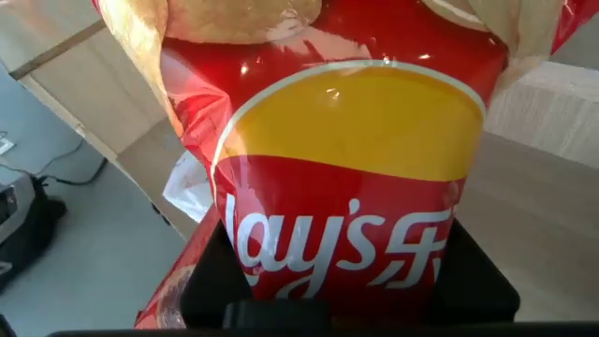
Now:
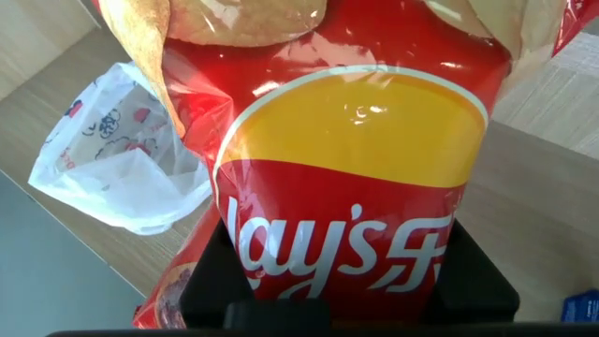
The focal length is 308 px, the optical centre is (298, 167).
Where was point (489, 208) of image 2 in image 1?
[574, 250]
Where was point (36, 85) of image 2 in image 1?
[167, 125]
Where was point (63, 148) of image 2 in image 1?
[187, 171]
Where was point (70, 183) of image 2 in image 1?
[191, 197]
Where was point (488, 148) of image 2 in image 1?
[572, 190]
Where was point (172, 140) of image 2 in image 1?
hidden
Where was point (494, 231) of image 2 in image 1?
[581, 274]
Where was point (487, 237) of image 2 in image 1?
[572, 279]
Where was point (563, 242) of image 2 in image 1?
out of view
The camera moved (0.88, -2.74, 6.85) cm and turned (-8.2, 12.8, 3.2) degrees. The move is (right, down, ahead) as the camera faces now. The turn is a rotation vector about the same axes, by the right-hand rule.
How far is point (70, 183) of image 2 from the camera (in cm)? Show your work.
Same point in image 1: (191, 197)
Lens distortion: small
Without the rotation = (191, 197) rotated by (8.2, -12.8, -3.2) degrees = (108, 162)
Shift in x = 108 - 70 = 38 px
Pixels from centre = 108 - 298 = -190 px
Depth = (focal length · move right - pixels from centre · move ahead) / shift = (308 · 0.88 - (-190) · 6.85) / 38 = (271.04 - (-1301.5)) / 38 = 1572.54 / 38 = 41.4 cm
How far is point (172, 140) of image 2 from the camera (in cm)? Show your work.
Same point in image 1: hidden, so can't triangulate
Depth by eye ≈ 49.8 cm
